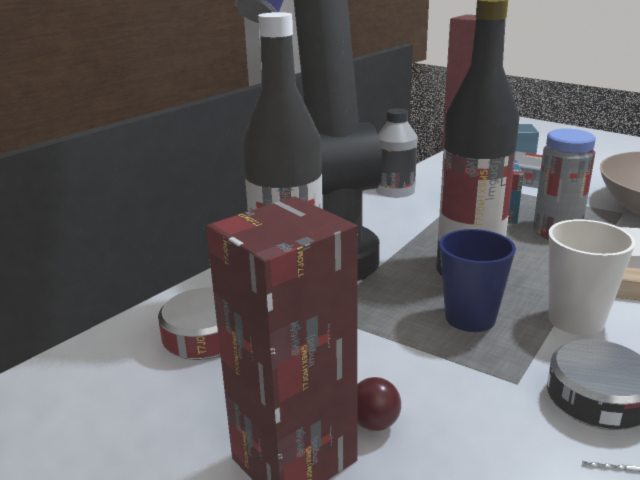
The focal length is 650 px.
Operator: Say which is nearer to the lens: the jar at [564, 178] or point [243, 369].
Robot: Point [243, 369].
Operator: The cup at [585, 273] is how far from the camera? [millimetres]
Robot: 607 mm.
Operator: I'd like the distance from the camera to the ball at [377, 404]. [millimetres]
Robot: 511 mm.
Operator: quick q: the bottle at [398, 156] under 2000 mm from the cam?
Robot: Yes.
Operator: If you measured from the camera, would point [308, 354] or point [505, 98] be closer?
Robot: Point [308, 354].
Operator: Measure how far the ball at [377, 404] and the jar at [564, 178] are from each other. [millimetres]
Robot: 424 mm.
